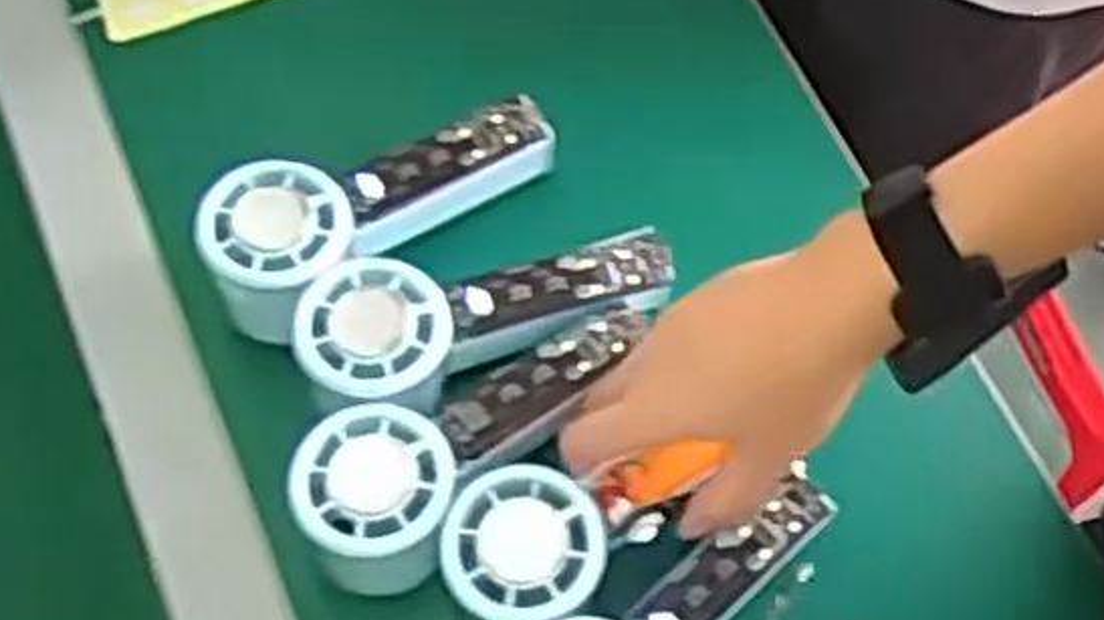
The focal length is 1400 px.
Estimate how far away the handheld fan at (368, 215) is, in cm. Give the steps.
Opposite edges: (224, 305), (535, 101)
Physical size ≈ 15.3 cm
Size in the image = √((535 − 224)² + (305 − 101)²) = 372 px
Distance = focal length × physical size ÷ size in the image = 1400 × 15.3 ÷ 372 = 57.6 cm
